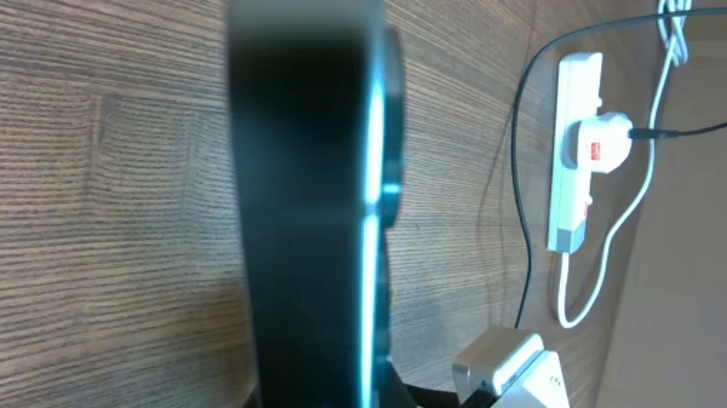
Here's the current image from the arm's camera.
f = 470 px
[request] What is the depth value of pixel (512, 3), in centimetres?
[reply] 35.5 cm
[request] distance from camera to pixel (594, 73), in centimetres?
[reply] 45.3 cm
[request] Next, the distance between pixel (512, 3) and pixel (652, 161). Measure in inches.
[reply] 23.8 in
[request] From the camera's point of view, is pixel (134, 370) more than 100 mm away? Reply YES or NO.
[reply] YES
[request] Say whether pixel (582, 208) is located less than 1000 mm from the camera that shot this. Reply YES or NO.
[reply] YES
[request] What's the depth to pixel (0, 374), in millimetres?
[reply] 140 mm
